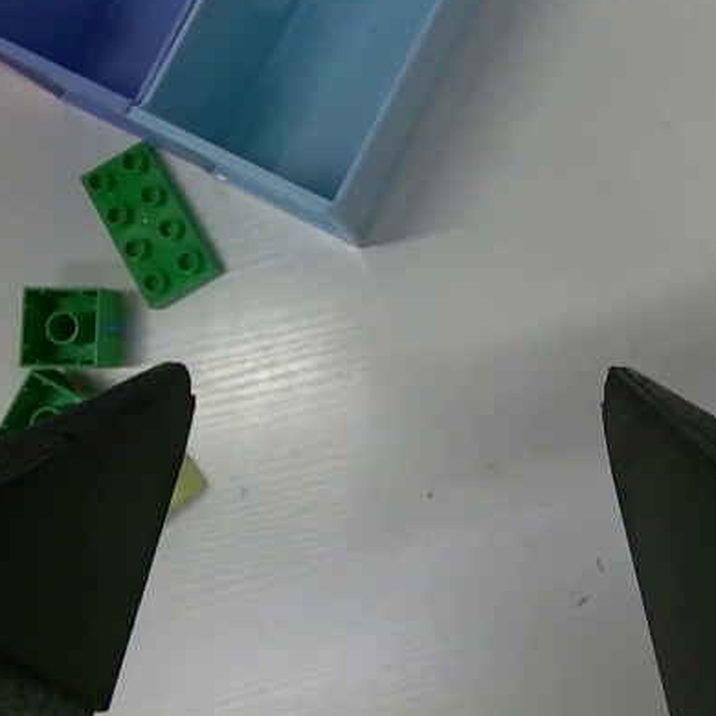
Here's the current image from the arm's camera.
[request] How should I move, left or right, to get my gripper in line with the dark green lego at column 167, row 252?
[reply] Left.
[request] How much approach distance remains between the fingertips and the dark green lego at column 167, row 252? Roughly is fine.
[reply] About 0.12m.
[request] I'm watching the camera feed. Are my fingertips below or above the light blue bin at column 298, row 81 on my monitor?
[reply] Below.
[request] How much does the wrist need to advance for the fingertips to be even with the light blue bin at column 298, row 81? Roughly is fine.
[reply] About 0.18m.
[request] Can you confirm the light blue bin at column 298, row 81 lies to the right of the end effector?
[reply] No.
